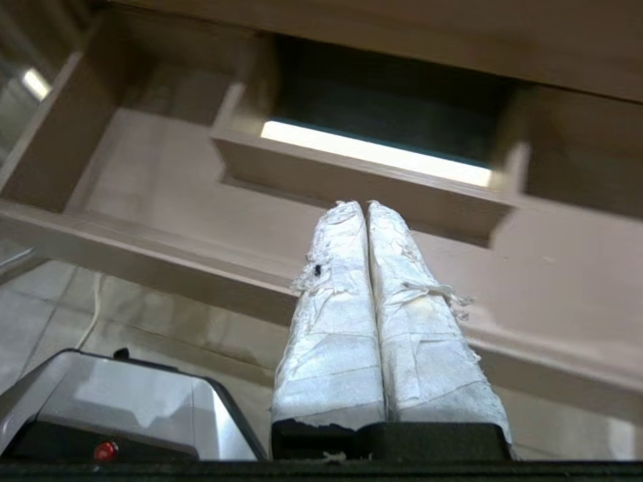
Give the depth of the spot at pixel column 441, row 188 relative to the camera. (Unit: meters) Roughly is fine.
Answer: 0.52 m, roughly.
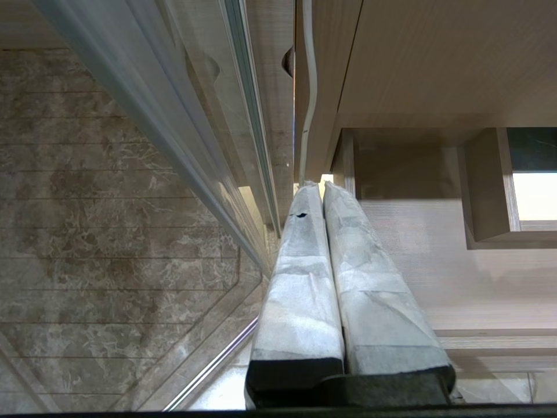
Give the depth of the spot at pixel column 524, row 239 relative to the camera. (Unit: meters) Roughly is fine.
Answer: 0.65 m, roughly.
